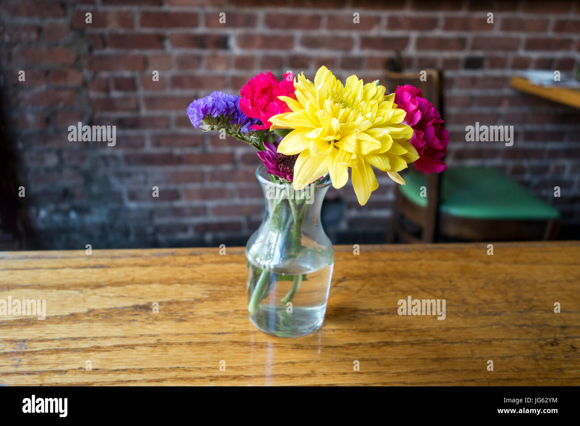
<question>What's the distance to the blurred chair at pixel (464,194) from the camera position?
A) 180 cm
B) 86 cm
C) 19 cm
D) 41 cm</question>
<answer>A</answer>
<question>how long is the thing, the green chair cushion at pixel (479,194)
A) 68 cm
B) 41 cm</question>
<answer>B</answer>
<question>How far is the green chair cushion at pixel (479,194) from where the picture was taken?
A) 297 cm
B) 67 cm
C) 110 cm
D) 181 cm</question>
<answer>D</answer>
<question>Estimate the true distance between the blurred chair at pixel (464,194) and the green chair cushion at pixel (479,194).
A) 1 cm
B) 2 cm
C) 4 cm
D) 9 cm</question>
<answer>C</answer>
